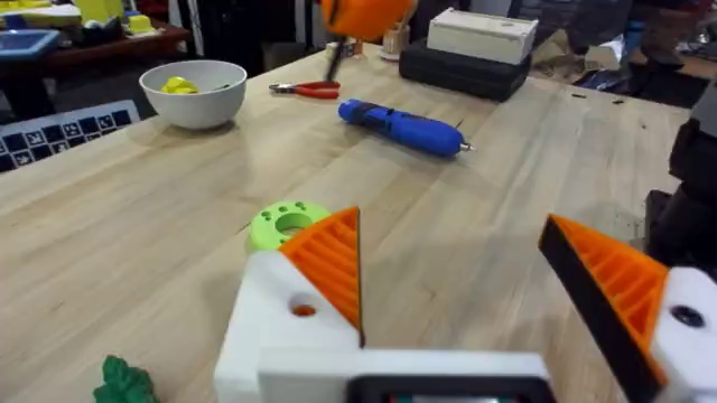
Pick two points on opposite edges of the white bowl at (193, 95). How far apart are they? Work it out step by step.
Real size ≈ 13.2 cm
Edges: (146, 94), (244, 94)
Apparent size = 244 - 146 = 98 px
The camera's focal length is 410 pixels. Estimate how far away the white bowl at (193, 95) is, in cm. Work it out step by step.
Depth = focal length · real size / apparent size = 410 · 13.2 / 98 = 55.2 cm
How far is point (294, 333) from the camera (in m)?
0.123
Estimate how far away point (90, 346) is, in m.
0.320
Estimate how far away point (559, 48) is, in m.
1.006
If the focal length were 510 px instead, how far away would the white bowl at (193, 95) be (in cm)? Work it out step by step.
Depth = focal length · real size / apparent size = 510 · 13.2 / 98 = 68.7 cm
